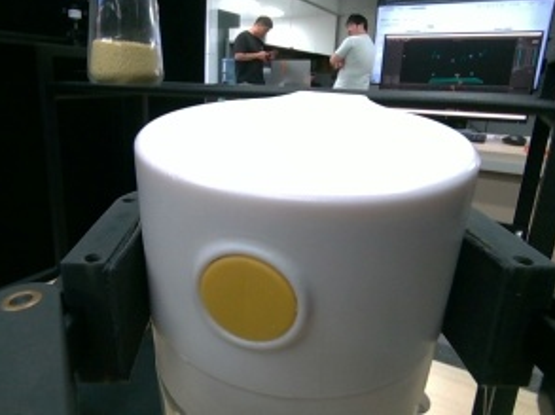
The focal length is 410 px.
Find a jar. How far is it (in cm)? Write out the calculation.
Position in the image: (124, 50)
Edges: (89, 21), (158, 21)
Apparent size = 158 - 89 = 69 px
True size ≈ 5.4 cm
Depth = focal length · true size / apparent size = 410 · 5.4 / 69 = 32.1 cm
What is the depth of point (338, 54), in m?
4.033
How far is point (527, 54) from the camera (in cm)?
179.7
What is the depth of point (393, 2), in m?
3.989
